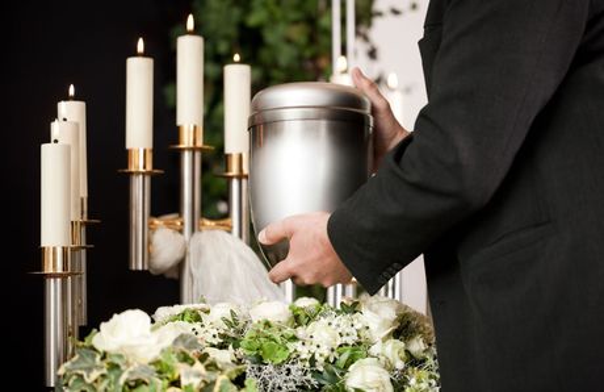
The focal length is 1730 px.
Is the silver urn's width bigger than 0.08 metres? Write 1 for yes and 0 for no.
1
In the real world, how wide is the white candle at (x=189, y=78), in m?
0.05 metres
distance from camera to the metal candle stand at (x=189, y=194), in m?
3.33 metres
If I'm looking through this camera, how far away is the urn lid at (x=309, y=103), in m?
2.47 metres
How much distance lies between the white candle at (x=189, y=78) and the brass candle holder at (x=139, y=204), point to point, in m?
0.29 metres
